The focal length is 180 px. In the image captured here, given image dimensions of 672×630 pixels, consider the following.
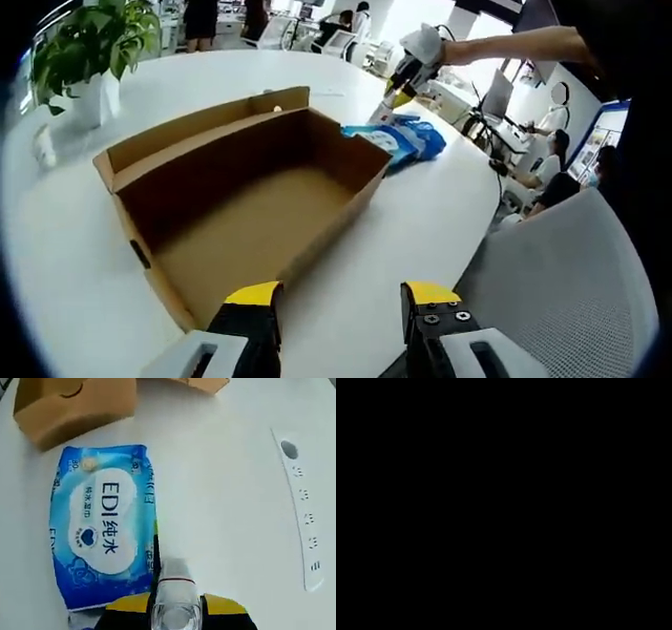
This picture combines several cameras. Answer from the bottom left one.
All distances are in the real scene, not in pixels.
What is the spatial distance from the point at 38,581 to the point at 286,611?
356 millimetres

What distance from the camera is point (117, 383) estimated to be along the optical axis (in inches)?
6.97

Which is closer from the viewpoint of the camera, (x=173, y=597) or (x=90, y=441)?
(x=173, y=597)

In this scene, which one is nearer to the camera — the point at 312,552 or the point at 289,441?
the point at 312,552

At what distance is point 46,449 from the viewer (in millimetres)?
220

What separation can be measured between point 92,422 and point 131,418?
2.28 inches

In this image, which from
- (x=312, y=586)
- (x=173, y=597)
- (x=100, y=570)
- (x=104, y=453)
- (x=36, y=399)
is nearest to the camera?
(x=173, y=597)

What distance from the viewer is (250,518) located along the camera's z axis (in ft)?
0.76

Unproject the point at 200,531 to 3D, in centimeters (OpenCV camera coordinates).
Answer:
(3.9, 3.4, 22.1)

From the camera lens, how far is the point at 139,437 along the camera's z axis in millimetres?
243

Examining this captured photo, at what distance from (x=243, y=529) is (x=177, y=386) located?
0.857 feet

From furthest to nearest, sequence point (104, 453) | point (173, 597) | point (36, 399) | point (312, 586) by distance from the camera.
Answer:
point (36, 399) > point (312, 586) > point (104, 453) > point (173, 597)

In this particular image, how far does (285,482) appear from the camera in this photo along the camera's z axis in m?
0.26

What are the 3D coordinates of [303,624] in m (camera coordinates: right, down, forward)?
(0.233, 0.208, 0.201)

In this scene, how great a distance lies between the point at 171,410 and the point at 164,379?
85 mm

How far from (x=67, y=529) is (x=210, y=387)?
11.10 inches

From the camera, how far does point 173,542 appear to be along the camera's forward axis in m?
0.21

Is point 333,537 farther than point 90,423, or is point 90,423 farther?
point 333,537

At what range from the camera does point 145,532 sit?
0.18m

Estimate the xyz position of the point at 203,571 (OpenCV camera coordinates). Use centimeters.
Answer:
(4.3, 8.2, 20.9)

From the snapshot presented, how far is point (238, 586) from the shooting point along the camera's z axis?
0.21 m

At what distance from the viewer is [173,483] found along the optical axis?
232 mm

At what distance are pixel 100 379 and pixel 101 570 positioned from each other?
8.03 inches
